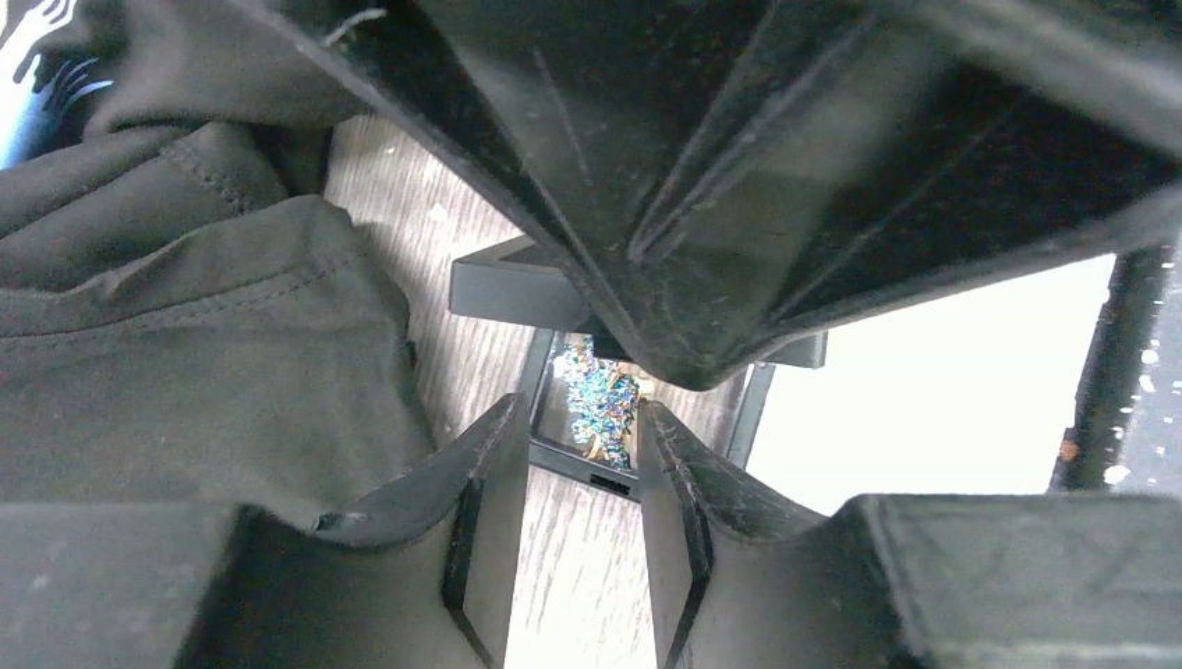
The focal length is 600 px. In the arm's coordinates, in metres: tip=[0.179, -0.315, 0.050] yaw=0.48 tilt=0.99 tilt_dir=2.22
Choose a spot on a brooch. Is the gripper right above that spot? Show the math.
Brooch: at (600, 402)
Spot straight below the gripper: (608, 408)
Error right in the image ≈ -0.002 m
Error up in the image ≈ 0.002 m
Image right, in the arm's axes = (cos(yaw), sin(yaw)) = (cos(0.48), sin(0.48)) = (0.887, 0.462)
Image up, in the arm's axes = (-sin(yaw), cos(yaw)) = (-0.462, 0.887)
Move = error right × image right + error up × image up = -0.002 × (0.887, 0.462) + 0.002 × (-0.462, 0.887) = (-0.003, 0.001) m
New position = tip + move = (0.179, -0.315) + (-0.003, 0.001) = (0.176, -0.314) m
Distance to move = √((-0.003)² + 0.001²) = 0.003 m
Lined up (within 0.02 m)? 0.003 < 0.02, so yes
